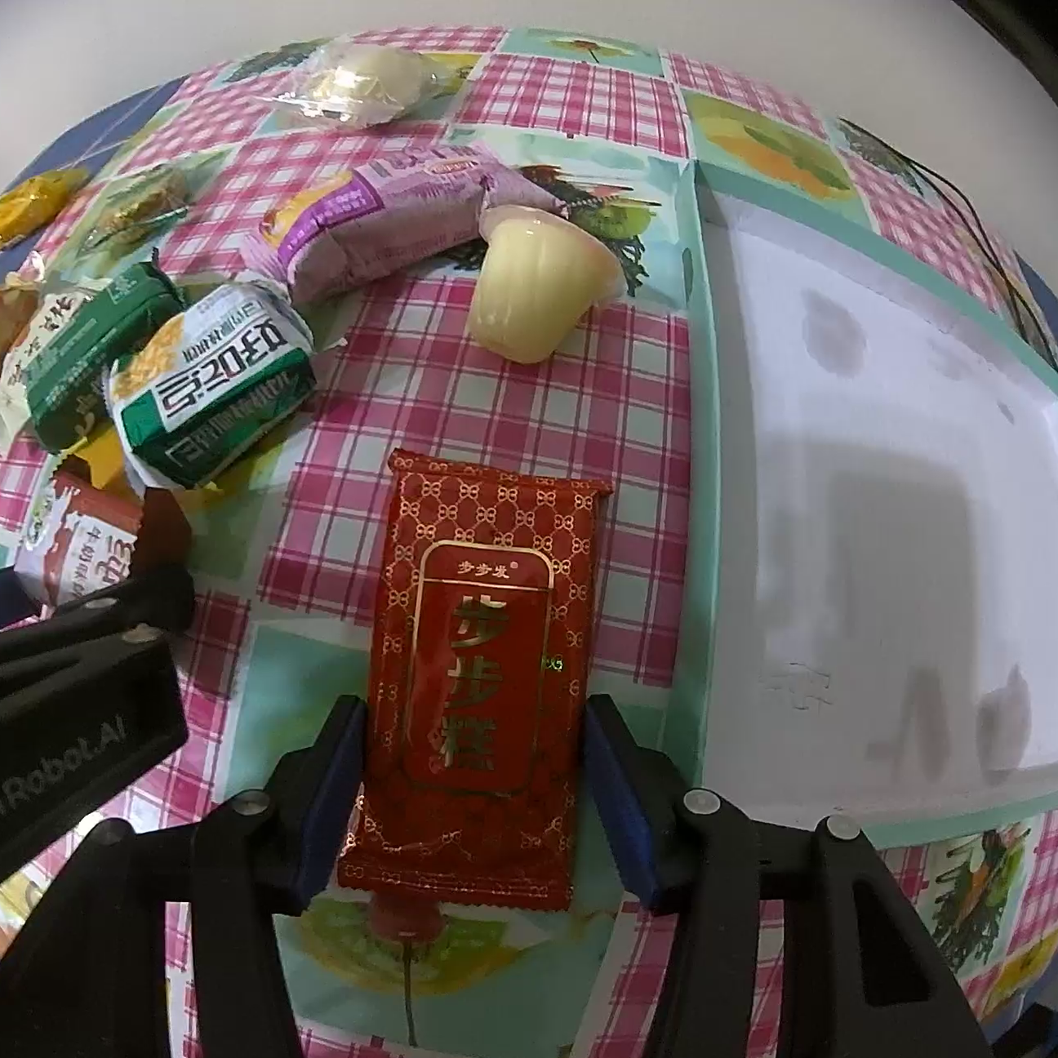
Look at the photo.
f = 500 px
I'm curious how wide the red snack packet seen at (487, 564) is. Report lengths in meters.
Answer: I'd put it at 0.05 meters.
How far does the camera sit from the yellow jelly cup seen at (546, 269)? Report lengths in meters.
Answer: It's roughly 0.12 meters from the lens.
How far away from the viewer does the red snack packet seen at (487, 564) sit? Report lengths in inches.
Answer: About 5 inches.
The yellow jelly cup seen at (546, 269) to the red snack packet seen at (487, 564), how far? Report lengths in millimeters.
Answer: roughly 83 millimeters
